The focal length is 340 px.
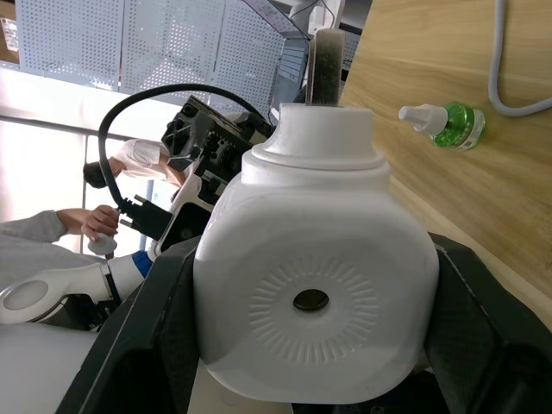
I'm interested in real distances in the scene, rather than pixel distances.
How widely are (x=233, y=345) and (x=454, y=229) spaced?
33.7cm

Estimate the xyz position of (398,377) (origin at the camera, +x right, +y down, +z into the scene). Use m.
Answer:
(0.031, 0.041, 0.082)

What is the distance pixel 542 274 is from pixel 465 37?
265 millimetres

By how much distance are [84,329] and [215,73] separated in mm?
1425

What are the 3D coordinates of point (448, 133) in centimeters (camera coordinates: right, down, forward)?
(17.2, -7.5, 32.8)

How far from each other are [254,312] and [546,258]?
288 millimetres

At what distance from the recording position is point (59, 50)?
4.567ft

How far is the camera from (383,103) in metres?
0.512

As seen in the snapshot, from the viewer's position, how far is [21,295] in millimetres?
312

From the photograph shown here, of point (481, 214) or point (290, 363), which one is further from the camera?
point (481, 214)

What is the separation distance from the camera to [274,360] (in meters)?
0.082

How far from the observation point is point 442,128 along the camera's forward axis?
0.326m

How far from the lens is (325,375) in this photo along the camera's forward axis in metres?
0.083

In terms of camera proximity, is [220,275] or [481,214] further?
[481,214]

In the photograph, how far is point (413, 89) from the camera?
17.52 inches

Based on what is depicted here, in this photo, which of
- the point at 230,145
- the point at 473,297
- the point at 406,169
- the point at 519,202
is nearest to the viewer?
the point at 473,297

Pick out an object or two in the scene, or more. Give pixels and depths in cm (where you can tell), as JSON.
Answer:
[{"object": "person", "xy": [52, 234]}, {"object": "white cap", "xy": [444, 123], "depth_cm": 32.3}]

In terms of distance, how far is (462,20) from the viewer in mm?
375
